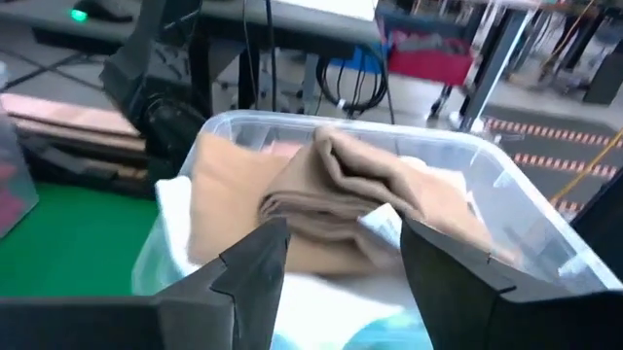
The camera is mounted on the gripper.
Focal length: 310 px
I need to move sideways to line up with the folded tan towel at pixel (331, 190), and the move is 0.3 centimetres left.
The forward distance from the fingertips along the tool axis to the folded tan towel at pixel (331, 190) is 5.3 centimetres.
